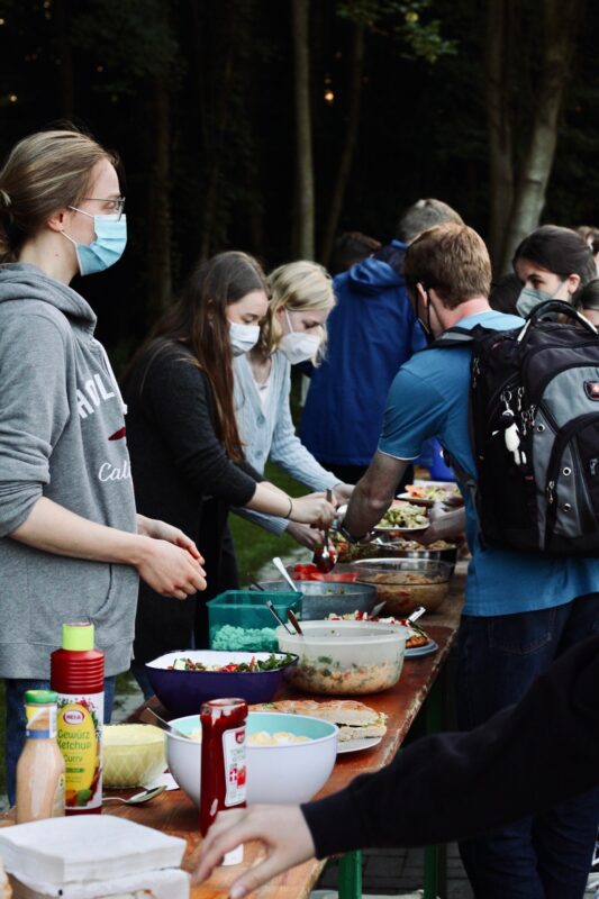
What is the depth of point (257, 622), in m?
3.604
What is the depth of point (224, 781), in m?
2.254
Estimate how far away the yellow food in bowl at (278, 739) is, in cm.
251.8
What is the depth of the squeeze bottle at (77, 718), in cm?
231.1
